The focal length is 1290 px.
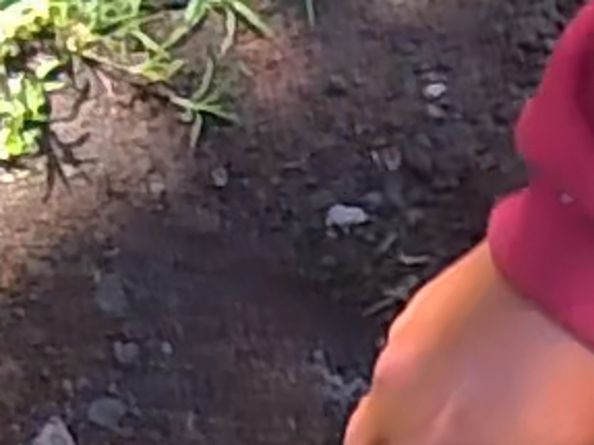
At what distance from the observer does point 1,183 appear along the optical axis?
22.31 inches

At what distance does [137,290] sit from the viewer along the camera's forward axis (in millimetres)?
556

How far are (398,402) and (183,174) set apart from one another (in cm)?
23.1

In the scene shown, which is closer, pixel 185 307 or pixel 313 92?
pixel 185 307

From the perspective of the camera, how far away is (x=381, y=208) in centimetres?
58.1

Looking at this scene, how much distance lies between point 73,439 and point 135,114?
154 millimetres

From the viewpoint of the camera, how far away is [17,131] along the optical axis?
57.1 cm

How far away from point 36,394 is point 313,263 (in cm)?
13.3

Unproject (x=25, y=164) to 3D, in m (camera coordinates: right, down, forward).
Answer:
(-0.122, -0.026, 0.571)

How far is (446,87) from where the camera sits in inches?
24.27

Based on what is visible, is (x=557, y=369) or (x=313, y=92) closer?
(x=557, y=369)

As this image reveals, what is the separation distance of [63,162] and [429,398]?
0.851 ft

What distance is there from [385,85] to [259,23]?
68mm

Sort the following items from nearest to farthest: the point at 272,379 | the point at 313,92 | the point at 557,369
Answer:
the point at 557,369 < the point at 272,379 < the point at 313,92

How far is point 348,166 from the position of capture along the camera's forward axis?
0.591 metres

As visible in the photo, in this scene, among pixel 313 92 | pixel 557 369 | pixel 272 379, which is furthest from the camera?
pixel 313 92

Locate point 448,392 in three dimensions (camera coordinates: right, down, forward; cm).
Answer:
(4.2, 4.8, 37.2)

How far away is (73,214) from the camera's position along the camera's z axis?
0.568m

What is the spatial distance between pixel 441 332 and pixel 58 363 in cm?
21.0

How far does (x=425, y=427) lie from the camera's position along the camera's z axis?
37.1 cm

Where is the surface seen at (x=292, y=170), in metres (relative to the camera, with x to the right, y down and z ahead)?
(-0.002, -0.024, 0.589)

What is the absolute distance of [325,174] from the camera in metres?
0.589
